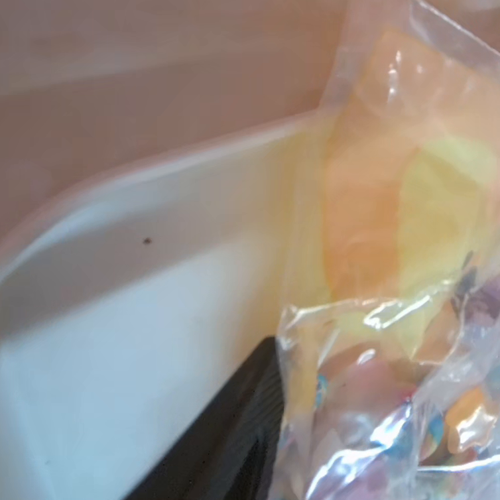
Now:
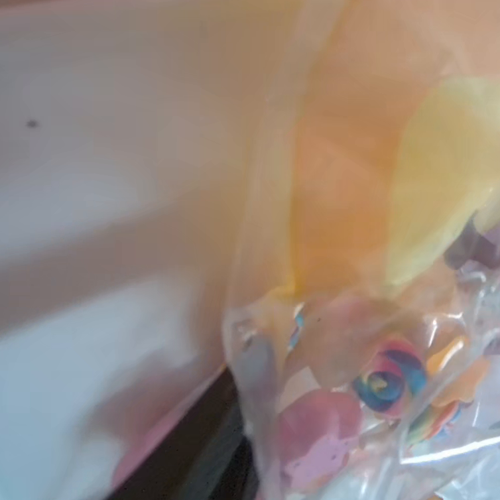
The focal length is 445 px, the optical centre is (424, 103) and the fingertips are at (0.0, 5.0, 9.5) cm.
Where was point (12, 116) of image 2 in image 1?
[135, 236]
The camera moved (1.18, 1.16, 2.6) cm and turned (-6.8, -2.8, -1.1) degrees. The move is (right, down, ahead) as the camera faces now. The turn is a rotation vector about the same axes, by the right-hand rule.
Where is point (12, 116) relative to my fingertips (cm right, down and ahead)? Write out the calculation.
Same point in image 1: (135, 236)
Lens distortion: small
Without the rotation = (135, 236) rotated by (6.8, 2.8, 1.1) degrees = (170, 172)
Shift in x = 170 − 12 = 158 px
Pixels from centre = 170 − 424 = -254 px
Depth = (focal length × move right − pixels from centre × move ahead) / shift = (445 × 1.18 − (-254) × 2.6) / 158 = (525.1 − (-660.4)) / 158 = 1185.5 / 158 = 7.5 cm
Right of the camera = (x − centre x) × depth / focal length = (12 − 424) × 7.5 / 445 = -6.9 cm
Down from the camera = (y − centre y) × depth / focal length = (116 − 103) × 7.5 / 445 = 0.2 cm
From the fingertips = (right, down, depth) − fingertips = (-6.9, 0.2, 7.5) − (0.0, 5.0, 9.5) = (-6.9, -4.8, -2.0) cm
Between the fingers? no
